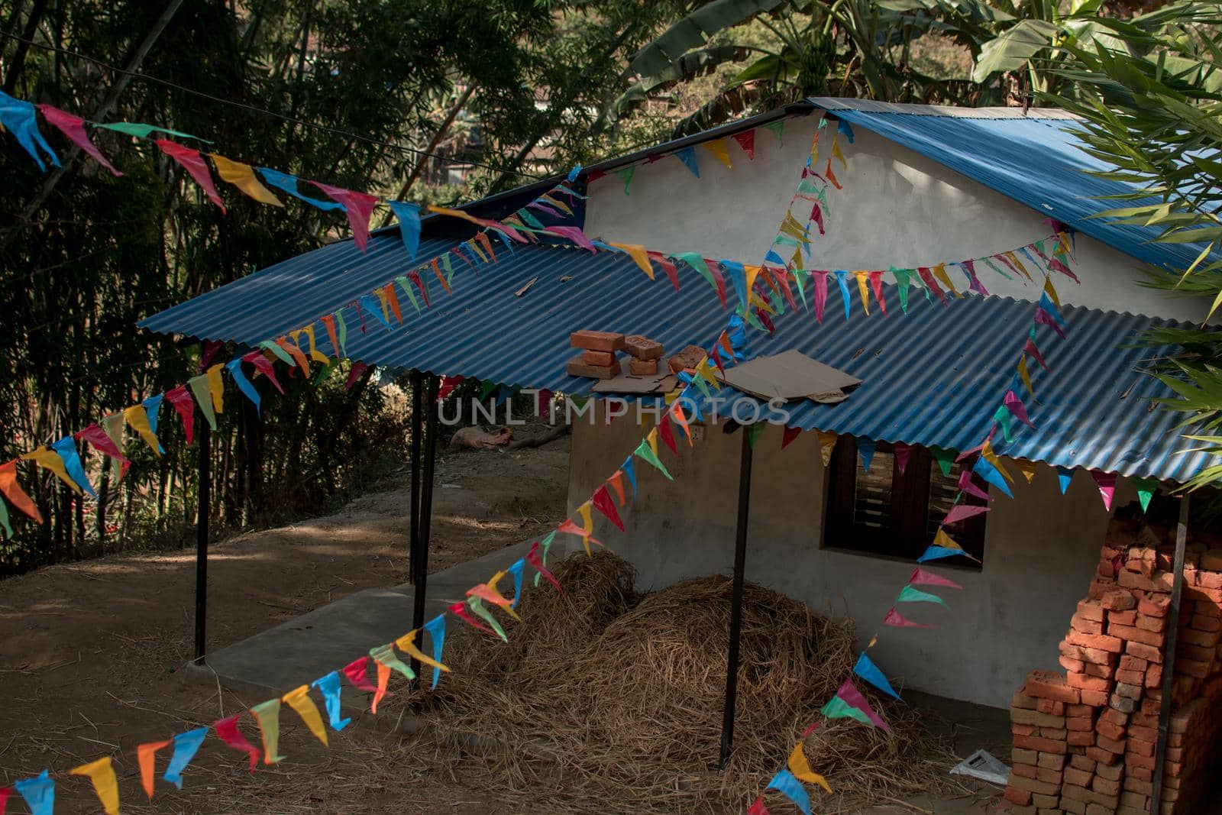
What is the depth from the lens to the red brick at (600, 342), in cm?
687.9
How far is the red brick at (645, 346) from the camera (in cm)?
683.6
